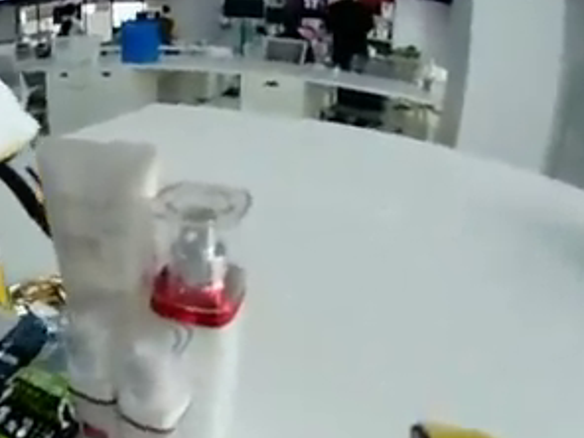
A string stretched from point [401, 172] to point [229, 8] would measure 496.7 cm.
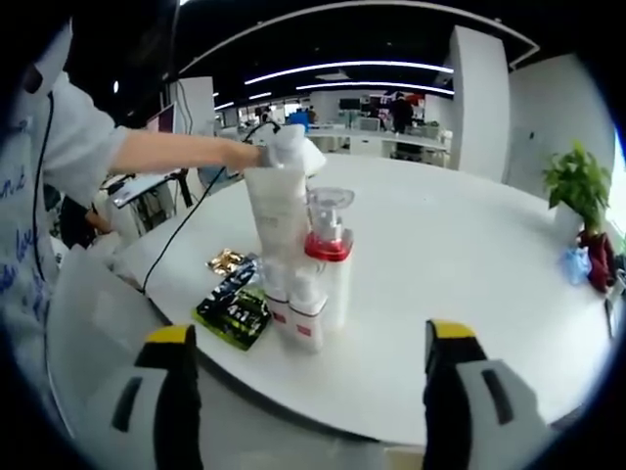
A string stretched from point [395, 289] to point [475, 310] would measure 13.6 cm.
